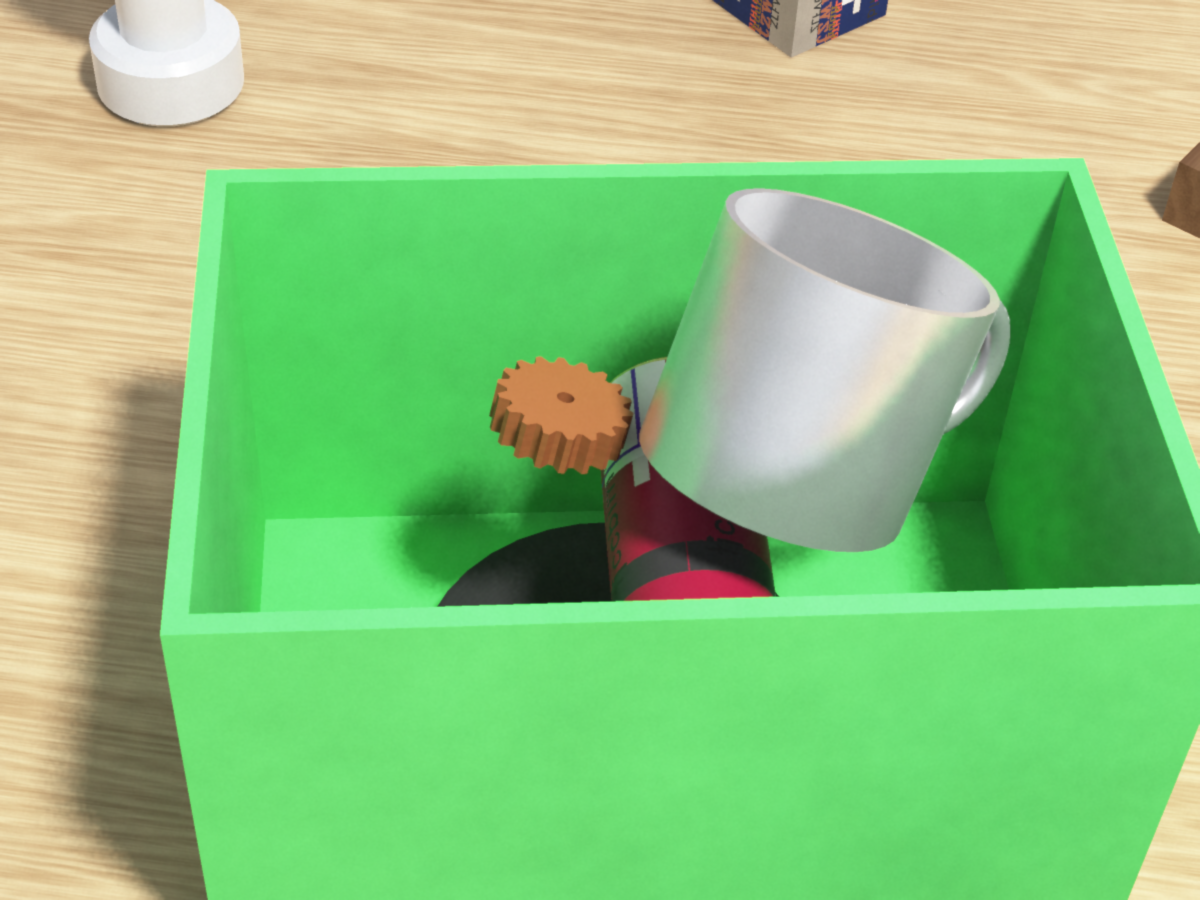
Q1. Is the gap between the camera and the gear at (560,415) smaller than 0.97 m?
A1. yes

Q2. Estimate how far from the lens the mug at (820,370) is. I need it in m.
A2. approx. 0.595 m

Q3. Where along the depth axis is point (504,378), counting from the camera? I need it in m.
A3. approx. 0.683 m

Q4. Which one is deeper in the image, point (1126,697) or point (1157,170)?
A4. point (1157,170)

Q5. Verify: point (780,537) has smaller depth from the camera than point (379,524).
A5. yes

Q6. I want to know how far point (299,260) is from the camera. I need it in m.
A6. approx. 0.716 m

